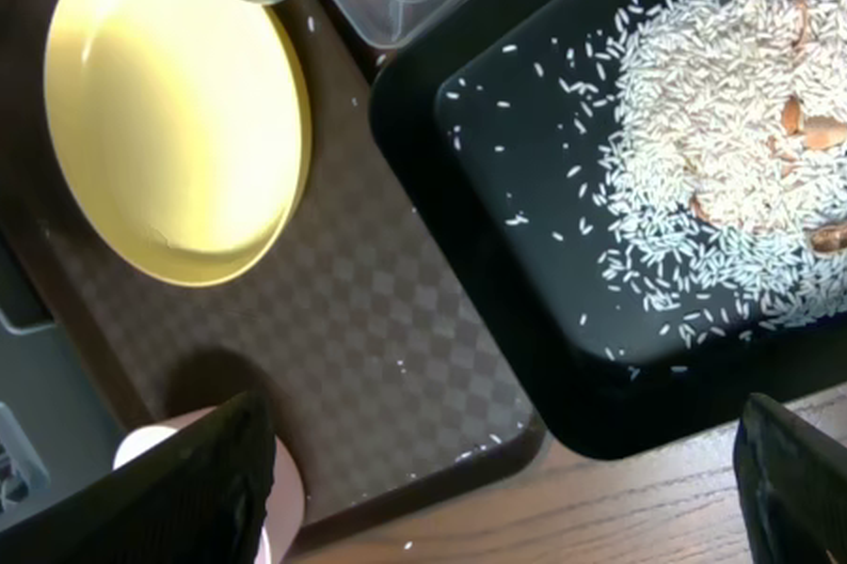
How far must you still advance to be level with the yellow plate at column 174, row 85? Around 267 mm
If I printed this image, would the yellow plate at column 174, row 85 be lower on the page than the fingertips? No
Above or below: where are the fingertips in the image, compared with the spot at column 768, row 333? Below
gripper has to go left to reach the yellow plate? Yes
